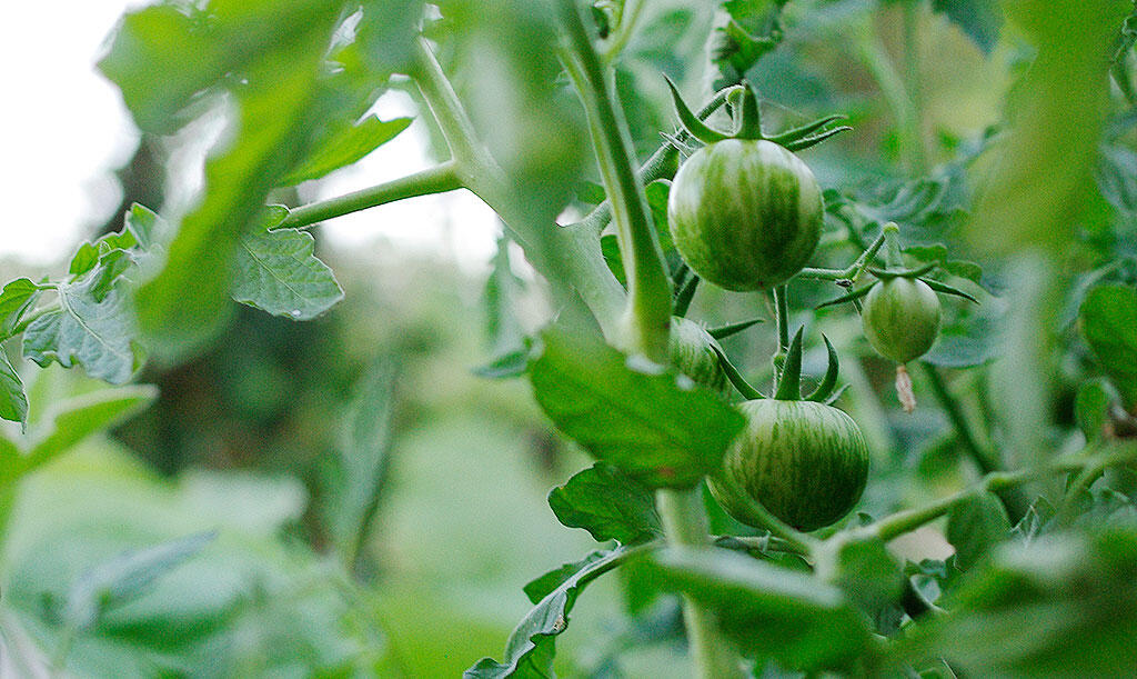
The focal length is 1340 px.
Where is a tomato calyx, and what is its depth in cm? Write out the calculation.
Position in the image: (755, 122)
Edges: (675, 110), (851, 129)
Apparent span = √((851 - 675)² + (129 - 110)²) = 177 px
Real span ≈ 4.5 cm
Depth = focal length × real span / apparent span = 1340 × 4.5 / 177 = 34.1 cm
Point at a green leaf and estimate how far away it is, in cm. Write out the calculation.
Position in the image: (767, 607)
Edges: (656, 556), (863, 649)
Apparent span = √((863 - 656)² + (649 - 556)²) = 227 px
Real span ≈ 4.6 cm
Depth = focal length × real span / apparent span = 1340 × 4.6 / 227 = 27.2 cm
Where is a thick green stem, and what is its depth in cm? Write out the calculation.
Position in the image: (379, 195)
Edges: (279, 227), (456, 175)
Apparent span = √((456 - 279)² + (227 - 175)²) = 184 px
Real span ≈ 4.9 cm
Depth = focal length × real span / apparent span = 1340 × 4.9 / 184 = 35.7 cm
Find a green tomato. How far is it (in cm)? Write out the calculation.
Position in the image: (794, 465)
Edges: (708, 480), (867, 451)
Apparent span = √((867 - 708)² + (480 - 451)²) = 162 px
Real span ≈ 4.3 cm
Depth = focal length × real span / apparent span = 1340 × 4.3 / 162 = 35.6 cm
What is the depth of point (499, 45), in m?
0.241
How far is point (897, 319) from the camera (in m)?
0.375
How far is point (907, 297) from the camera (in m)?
0.375
